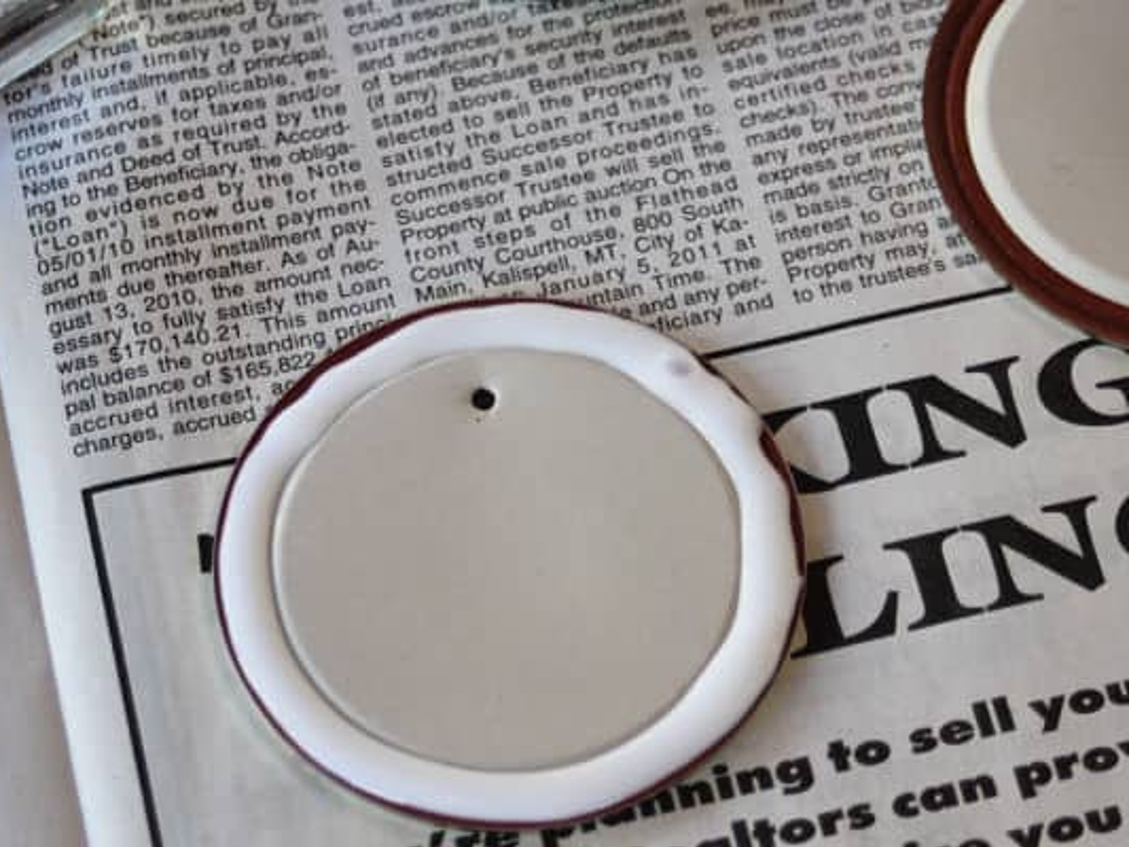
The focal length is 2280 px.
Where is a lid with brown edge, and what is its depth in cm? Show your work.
Location: (509, 564)
Edge pixels: (217, 589), (801, 538)
Apparent span = √((801 - 217)² + (589 - 538)²) = 586 px
True span ≈ 6.7 cm
Depth = focal length × true span / apparent span = 2280 × 6.7 / 586 = 26.1 cm
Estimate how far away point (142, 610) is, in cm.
26.6
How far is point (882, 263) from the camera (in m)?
0.28
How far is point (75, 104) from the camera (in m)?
0.29
